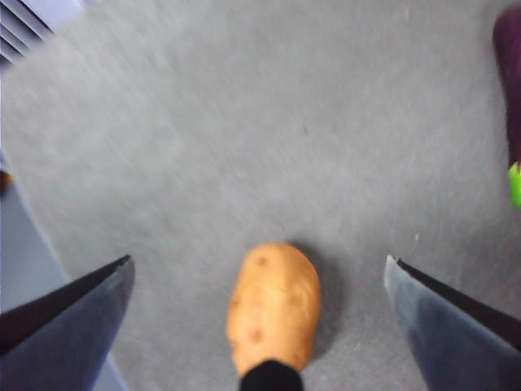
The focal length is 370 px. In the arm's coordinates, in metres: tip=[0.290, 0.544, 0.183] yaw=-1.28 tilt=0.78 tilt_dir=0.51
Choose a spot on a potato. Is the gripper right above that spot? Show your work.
Potato: pixel (274, 308)
Going straight down, the gripper lands at: (300, 297)
Offset right in the picture ≈ -0.014 m
Offset up in the picture ≈ -0.006 m
Picture right, in the arm's axes = (cos(yaw), sin(yaw)) = (cos(-1.28), sin(-1.28)) = (0.287, -0.958)
Picture up, in the arm's axes = (-sin(yaw), cos(yaw)) = (0.958, 0.287)
Move = offset right · picture right + offset up · picture up = -0.014 · (0.287, -0.958) + (-0.006) · (0.958, 0.287) = (-0.010, 0.012) m
Target = tip + move = (0.290, 0.544) + (-0.010, 0.012) = (0.280, 0.556) m
Distance to move = √((-0.010)² + 0.012²) = 0.016 m
Lined up (within 0.02 m)? 0.016 < 0.02, so yes
